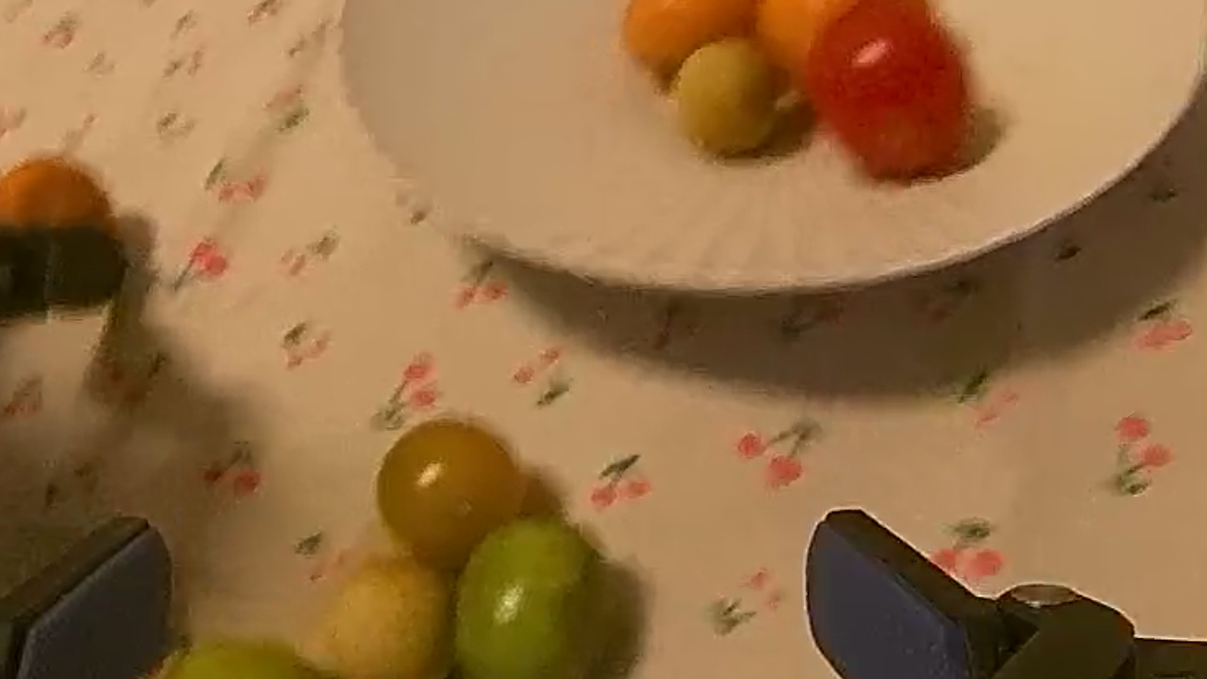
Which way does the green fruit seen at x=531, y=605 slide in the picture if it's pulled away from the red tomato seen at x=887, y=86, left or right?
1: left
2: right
1
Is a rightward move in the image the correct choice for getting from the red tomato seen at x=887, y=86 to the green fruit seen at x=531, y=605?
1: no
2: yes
1
